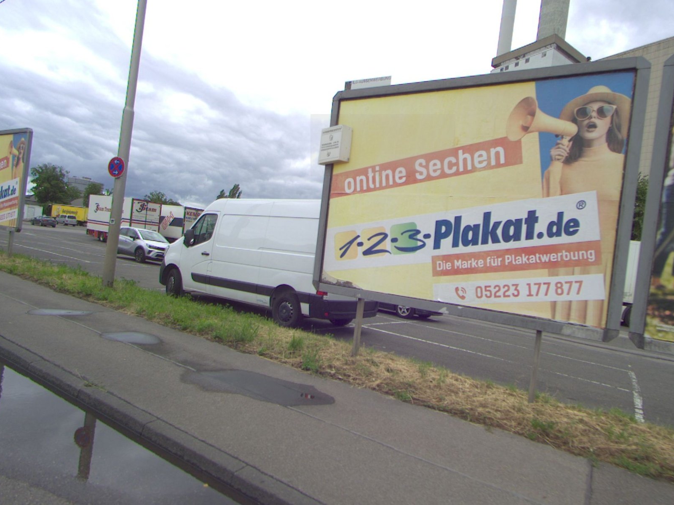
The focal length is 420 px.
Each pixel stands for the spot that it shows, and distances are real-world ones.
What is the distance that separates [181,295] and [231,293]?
0.99 m

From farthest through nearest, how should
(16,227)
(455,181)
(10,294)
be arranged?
1. (16,227)
2. (10,294)
3. (455,181)

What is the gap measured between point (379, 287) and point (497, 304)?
153 centimetres

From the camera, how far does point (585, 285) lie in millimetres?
4121

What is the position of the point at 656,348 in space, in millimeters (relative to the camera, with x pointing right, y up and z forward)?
(3006, -866, 3698)

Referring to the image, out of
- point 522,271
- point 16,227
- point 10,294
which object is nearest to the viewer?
point 522,271

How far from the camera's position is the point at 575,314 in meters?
4.16

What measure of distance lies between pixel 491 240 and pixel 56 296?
7.67 m

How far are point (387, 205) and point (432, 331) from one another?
225 inches

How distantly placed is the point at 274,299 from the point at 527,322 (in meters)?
5.12

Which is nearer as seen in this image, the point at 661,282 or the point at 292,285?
the point at 661,282

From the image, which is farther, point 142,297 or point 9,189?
point 9,189

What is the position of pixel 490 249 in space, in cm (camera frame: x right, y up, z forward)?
(179, 4, 472)

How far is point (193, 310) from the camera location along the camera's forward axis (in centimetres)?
706

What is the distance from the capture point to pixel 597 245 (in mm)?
4103

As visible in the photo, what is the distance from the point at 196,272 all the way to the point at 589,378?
27.1ft

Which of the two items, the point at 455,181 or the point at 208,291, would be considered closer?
the point at 455,181

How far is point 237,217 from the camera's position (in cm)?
911

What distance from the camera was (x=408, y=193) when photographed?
5334 millimetres

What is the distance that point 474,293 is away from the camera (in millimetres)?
4768

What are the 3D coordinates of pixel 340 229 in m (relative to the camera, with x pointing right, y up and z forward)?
(0.06, 0.32, 5.91)

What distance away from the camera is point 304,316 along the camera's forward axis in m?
7.79

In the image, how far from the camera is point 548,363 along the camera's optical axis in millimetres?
8006
